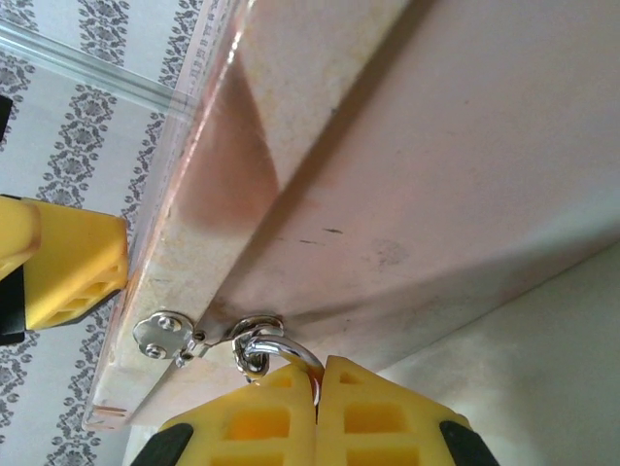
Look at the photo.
farther from camera: the point at (14, 89) or the silver hasp plate seen at (159, 335)?
point at (14, 89)
Camera distance of the point at (36, 402) in millimeters? Leave out the unit.
601
what depth is the point at (457, 31) at
I need it in millimeters. Leave out the unit.
42
Depth estimate for the point at (19, 17), please. I need it in millimeters. Leave out the unit.
629
What is the distance between the camera and the point at (124, 254) in millimeters? Leave out the unit.
154
Compare the depth of the point at (519, 237) and the point at (74, 408). Which is farther?
point at (74, 408)
The silver hasp plate seen at (159, 335) to the point at (124, 254), how far in millimeters? Leave out the unit.
80
